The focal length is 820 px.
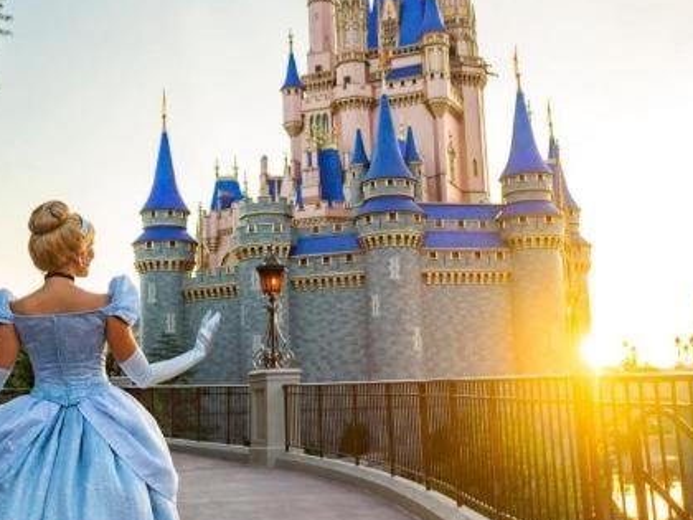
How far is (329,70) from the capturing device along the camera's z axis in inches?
2626

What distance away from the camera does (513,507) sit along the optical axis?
7162 mm

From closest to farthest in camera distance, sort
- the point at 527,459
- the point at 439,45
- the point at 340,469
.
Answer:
the point at 527,459 < the point at 340,469 < the point at 439,45

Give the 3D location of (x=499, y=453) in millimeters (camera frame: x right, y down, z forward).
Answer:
(1257, 1604, 6939)

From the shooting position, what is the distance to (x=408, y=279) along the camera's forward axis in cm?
4434

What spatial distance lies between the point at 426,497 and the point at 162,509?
17.3ft

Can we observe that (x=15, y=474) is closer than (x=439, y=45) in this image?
Yes

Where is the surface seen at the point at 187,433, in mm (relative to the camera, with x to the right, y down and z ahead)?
(-4525, 4864, 22950)

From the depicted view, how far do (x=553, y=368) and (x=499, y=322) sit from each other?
13.1ft

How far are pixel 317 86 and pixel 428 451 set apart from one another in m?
59.9

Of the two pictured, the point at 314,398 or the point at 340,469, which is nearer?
the point at 340,469

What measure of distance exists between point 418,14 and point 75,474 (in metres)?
67.2

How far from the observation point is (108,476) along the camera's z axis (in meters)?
3.28

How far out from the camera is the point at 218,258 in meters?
67.3

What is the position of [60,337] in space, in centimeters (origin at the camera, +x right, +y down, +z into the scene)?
(-124, 33, 348)

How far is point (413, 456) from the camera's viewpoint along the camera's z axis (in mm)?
9973

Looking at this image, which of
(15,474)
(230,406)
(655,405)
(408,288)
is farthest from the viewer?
(408,288)

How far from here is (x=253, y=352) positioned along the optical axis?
145ft

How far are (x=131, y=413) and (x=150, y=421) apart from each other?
5.5 inches

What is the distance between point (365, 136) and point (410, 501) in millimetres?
55605

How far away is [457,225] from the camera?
48709mm

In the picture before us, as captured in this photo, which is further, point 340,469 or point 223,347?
point 223,347

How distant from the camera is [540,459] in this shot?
20.3 ft
